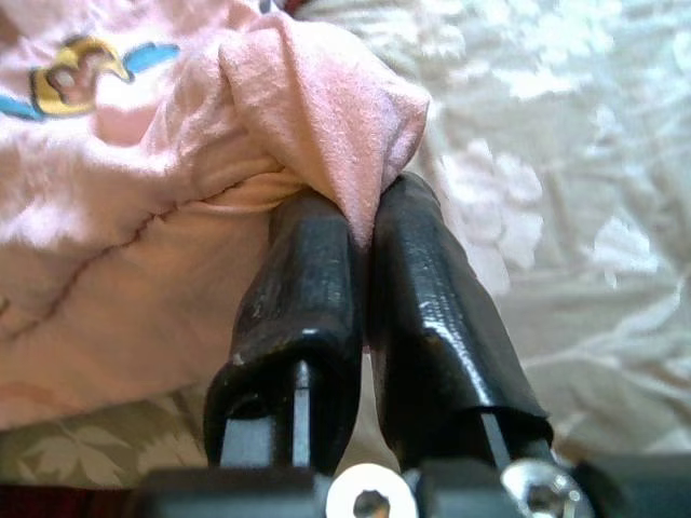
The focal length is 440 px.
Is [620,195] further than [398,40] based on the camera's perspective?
No

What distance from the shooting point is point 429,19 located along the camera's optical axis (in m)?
0.37

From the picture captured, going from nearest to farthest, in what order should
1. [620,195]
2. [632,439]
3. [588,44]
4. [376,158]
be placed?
[376,158] → [632,439] → [620,195] → [588,44]

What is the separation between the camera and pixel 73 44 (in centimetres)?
30.8

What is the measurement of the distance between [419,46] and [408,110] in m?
0.32

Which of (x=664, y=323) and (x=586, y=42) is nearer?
(x=664, y=323)

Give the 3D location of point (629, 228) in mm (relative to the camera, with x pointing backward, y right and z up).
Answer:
(-285, 194, 17)

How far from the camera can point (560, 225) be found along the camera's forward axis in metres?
0.29

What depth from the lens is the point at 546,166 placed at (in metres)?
0.31

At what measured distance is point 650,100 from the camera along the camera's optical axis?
31.8 centimetres

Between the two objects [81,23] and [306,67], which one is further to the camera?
[81,23]

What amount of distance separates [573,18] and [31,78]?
41.7 cm

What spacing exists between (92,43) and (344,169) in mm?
329

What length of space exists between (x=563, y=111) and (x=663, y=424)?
0.732 feet

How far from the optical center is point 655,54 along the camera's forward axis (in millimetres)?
333

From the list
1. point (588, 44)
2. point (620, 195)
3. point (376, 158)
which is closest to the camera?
point (376, 158)

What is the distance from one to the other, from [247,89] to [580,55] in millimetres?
359

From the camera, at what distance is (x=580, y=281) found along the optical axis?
27.6 centimetres

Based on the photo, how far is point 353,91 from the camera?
75 mm

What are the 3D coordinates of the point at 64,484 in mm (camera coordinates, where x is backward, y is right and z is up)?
(-321, -206, -172)

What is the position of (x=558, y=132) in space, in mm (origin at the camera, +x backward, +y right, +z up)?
(-318, 163, 91)

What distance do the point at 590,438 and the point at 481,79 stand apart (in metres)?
0.27

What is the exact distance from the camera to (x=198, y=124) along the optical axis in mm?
91
